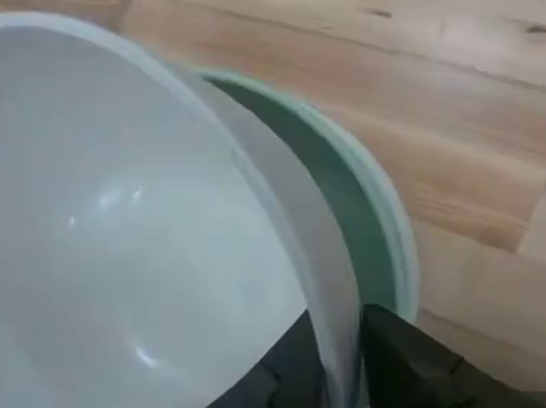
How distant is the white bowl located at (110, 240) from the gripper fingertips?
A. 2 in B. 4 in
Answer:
B. 4 in
